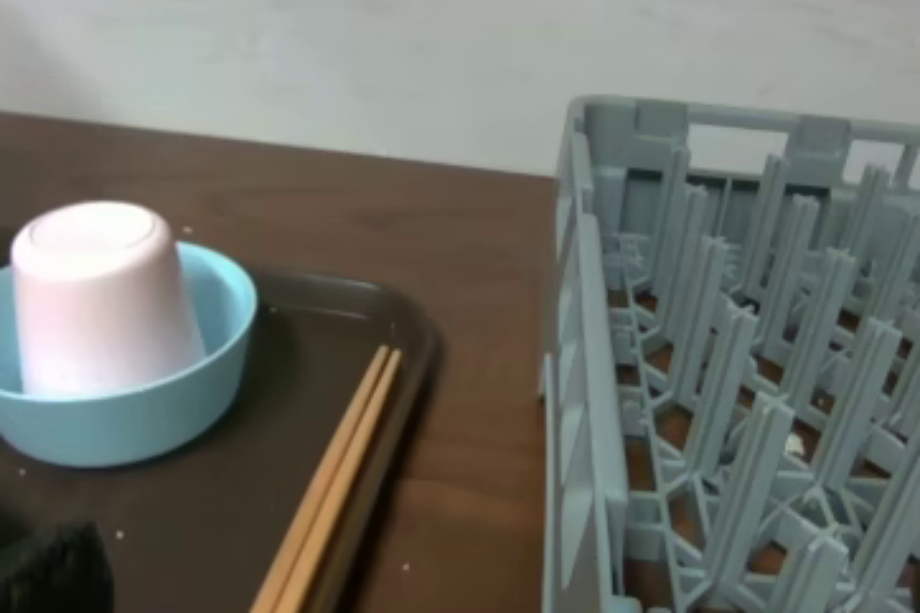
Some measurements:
To reach the small light blue bowl @ (x=97, y=431) from the image centre, should the gripper move towards or away from the image's right edge?
A) away from
B) towards
A)
Which way should the small light blue bowl @ (x=97, y=431) slide to reach the nearer side edge of the photo, left or right?
A) right
B) left
B)
